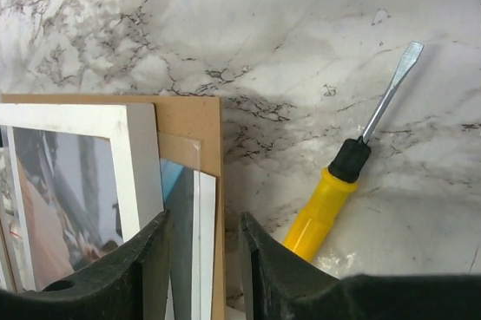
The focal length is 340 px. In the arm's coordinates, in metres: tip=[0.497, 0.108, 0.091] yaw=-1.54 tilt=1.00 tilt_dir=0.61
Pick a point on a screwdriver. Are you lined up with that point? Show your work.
Screwdriver: pixel (311, 228)
Going straight down, the gripper lands at: (287, 197)
Offset right in the image ≈ 0.023 m
Offset up in the image ≈ -0.013 m
Image right, in the arm's axes = (cos(yaw), sin(yaw)) = (cos(-1.54), sin(-1.54)) = (0.031, -1.000)
Image up, in the arm's axes = (-sin(yaw), cos(yaw)) = (1.000, 0.031)
Move = offset right × image right + offset up × image up = 0.023 × (0.031, -1.000) + (-0.013) × (1.000, 0.031) = (-0.012, -0.023) m
Target = tip + move = (0.497, 0.108) + (-0.012, -0.023) = (0.485, 0.085) m
Length of the move = √((-0.012)² + (-0.023)²) = 0.026 m
Lined up (within 0.02 m)? 0.026 ≥ 0.02, so no
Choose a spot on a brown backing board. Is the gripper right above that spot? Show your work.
Brown backing board: pixel (191, 117)
Going straight down, the gripper lands at: (287, 197)
Offset right in the image ≈ -0.035 m
Offset up in the image ≈ 0.047 m
Image right, in the arm's axes = (cos(yaw), sin(yaw)) = (cos(-1.54), sin(-1.54)) = (0.031, -1.000)
Image up, in the arm's axes = (-sin(yaw), cos(yaw)) = (1.000, 0.031)
Move = offset right × image right + offset up × image up = -0.035 × (0.031, -1.000) + 0.047 × (1.000, 0.031) = (0.046, 0.036) m
Target = tip + move = (0.497, 0.108) + (0.046, 0.036) = (0.543, 0.144) m
Length of the move = √(0.046² + 0.036²) = 0.058 m
Lined up (within 0.02 m)? 0.058 ≥ 0.02, so no
